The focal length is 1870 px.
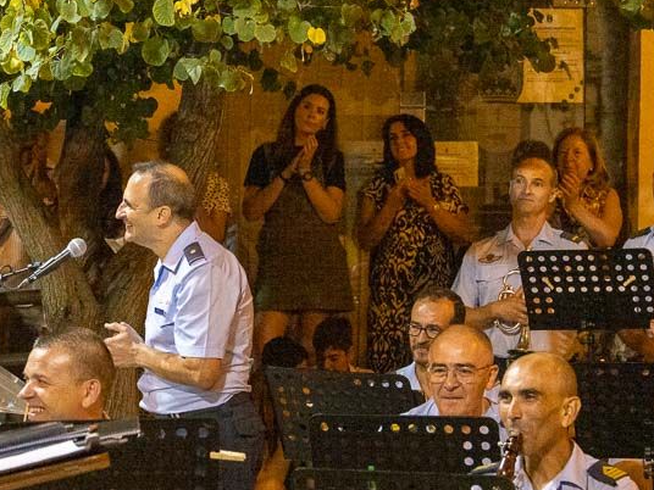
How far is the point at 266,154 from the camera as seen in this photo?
9278 mm

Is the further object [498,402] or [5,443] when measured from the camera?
[498,402]

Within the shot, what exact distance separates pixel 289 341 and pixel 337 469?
452cm

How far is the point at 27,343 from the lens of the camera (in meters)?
9.49

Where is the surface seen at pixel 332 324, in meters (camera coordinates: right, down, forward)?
(0.03, 0.39, 9.20)

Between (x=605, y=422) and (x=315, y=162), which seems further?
(x=315, y=162)

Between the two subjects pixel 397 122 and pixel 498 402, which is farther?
pixel 397 122

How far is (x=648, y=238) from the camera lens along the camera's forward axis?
861 cm

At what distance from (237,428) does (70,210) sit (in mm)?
2035

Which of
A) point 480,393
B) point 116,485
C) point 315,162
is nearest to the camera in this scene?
point 116,485

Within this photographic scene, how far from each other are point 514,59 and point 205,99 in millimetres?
1411

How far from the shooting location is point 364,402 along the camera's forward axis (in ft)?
20.0

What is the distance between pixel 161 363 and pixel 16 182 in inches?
66.5

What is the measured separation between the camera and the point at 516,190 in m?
8.53

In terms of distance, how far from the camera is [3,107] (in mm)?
7309

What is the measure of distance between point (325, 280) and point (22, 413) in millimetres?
3781

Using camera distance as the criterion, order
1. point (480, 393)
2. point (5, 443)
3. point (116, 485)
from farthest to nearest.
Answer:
point (480, 393), point (116, 485), point (5, 443)

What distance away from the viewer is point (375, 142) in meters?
10.2

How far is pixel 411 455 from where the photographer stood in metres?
5.10

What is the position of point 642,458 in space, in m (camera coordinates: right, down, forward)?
(1.01, 0.69, 6.12)

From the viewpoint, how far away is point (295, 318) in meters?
9.18

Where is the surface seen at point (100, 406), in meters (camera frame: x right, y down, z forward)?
(-0.62, 0.44, 5.09)

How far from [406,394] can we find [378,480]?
1629 millimetres
